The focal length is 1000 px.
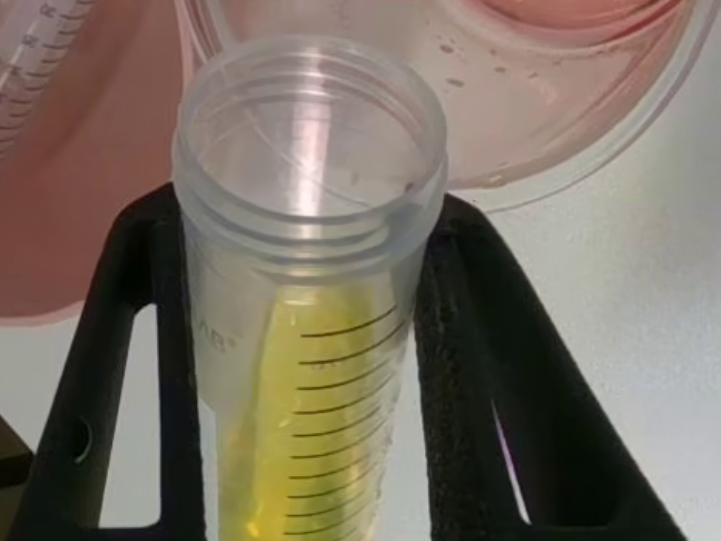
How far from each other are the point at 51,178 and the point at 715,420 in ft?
0.643

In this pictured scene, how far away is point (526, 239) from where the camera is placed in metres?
0.272

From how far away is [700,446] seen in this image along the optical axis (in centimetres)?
27.6

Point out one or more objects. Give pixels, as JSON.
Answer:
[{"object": "empty clear tube", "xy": [19, 54]}]

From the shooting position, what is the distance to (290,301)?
0.112 m

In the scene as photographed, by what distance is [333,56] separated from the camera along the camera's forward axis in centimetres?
11.9

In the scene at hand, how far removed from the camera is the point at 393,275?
114mm

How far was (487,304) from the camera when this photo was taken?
10.9cm

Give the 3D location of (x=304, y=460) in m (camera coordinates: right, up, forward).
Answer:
(-0.008, -0.025, 0.130)

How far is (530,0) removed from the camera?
24.3 cm

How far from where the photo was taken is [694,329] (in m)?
0.264

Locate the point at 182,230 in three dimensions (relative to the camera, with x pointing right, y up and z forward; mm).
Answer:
(-21, 5, 115)

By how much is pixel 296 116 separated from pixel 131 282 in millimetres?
27

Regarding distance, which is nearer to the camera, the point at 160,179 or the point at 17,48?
the point at 17,48

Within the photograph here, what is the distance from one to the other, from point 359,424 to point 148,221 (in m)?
0.038

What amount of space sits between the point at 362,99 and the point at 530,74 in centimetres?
14.1
